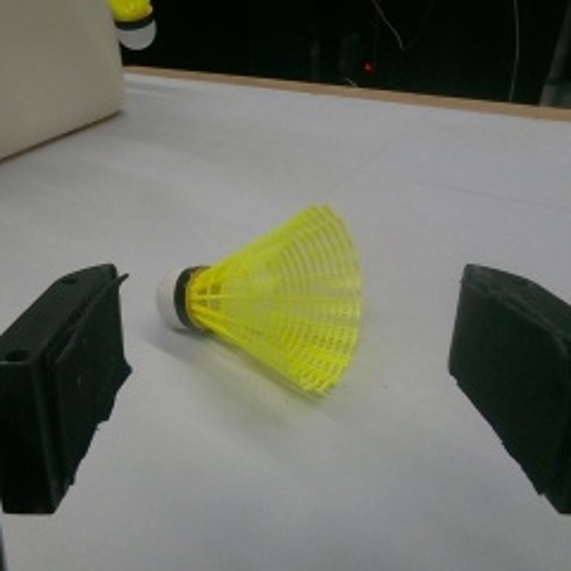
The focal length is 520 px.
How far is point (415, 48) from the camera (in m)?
1.528
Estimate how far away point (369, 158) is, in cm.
36.2
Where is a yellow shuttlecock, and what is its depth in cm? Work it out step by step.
Location: (277, 298)
Edge pixels: (244, 249), (313, 393)
Span in the image = √((313 − 244)² + (393 − 249)²) = 160 px
Physical span ≈ 5.7 cm
Depth = focal length × physical span ÷ span in the image = 520 × 5.7 ÷ 160 = 18.5 cm
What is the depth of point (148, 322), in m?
0.229
